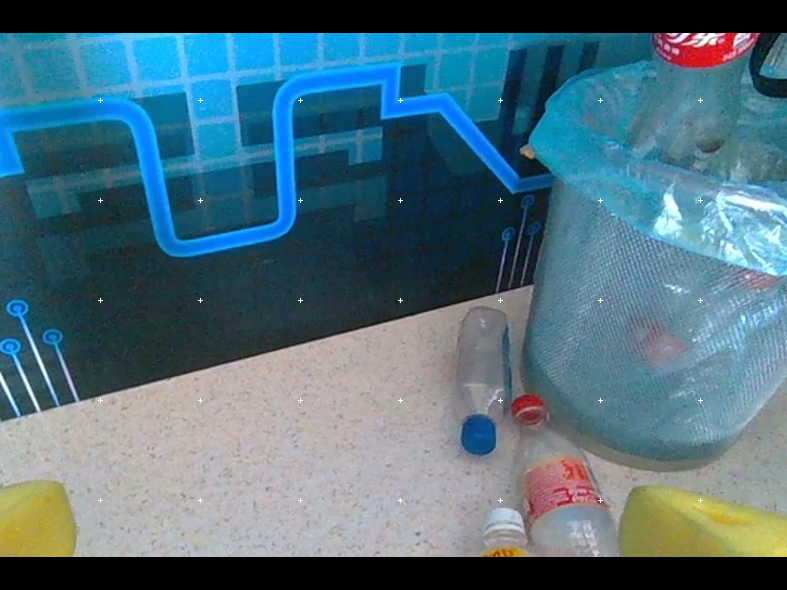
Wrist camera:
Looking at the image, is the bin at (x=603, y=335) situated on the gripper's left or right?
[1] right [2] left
1
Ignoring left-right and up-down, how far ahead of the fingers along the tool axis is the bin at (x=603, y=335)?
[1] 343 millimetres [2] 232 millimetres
1
